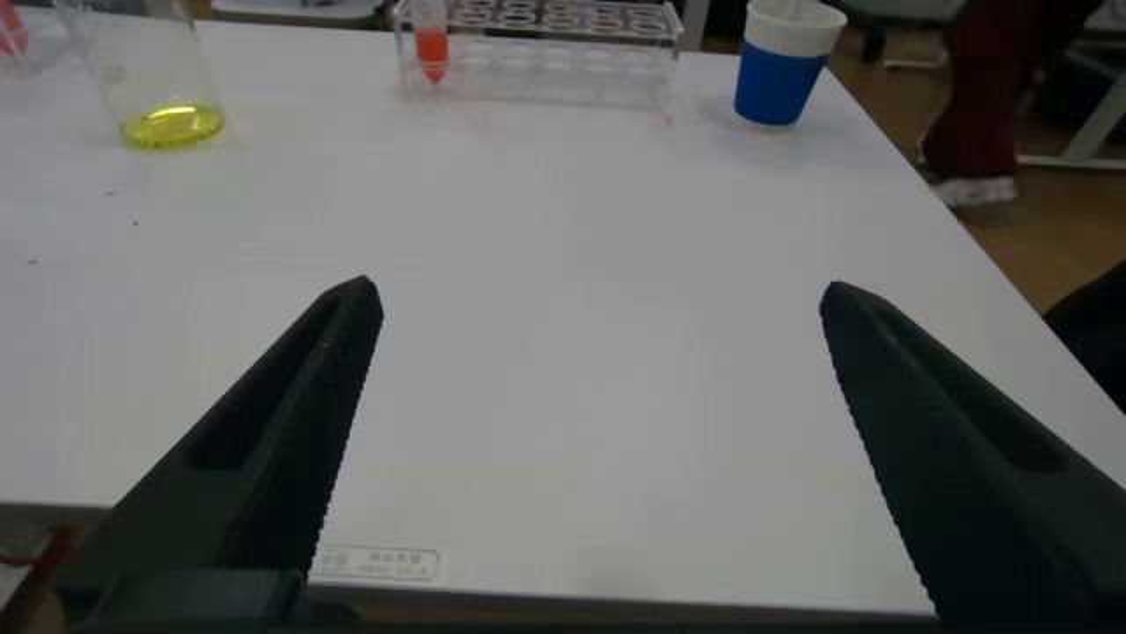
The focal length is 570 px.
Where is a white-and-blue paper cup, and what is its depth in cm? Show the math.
Pixel: (796, 27)
Endpoints: (742, 56), (823, 68)
Size in pixels = √((823 - 742)² + (68 - 56)²) = 82 px
Physical size ≈ 6.4 cm
Depth = focal length · physical size / size in pixels = 570 · 6.4 / 82 = 44.5 cm
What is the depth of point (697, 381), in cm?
29.1
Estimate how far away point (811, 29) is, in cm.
43.0
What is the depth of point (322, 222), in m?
0.371
